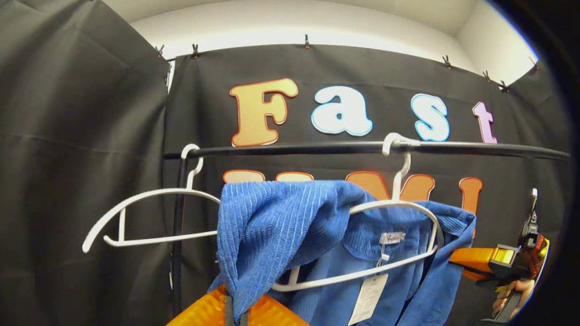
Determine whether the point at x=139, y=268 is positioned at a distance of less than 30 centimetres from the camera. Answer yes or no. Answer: no
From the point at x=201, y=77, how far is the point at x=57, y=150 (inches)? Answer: 28.3 inches
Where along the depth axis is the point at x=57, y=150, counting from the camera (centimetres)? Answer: 32.8 centimetres
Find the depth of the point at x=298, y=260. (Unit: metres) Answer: 0.177 metres
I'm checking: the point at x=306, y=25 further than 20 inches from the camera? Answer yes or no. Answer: yes
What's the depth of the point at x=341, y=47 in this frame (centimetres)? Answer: 88.2 centimetres
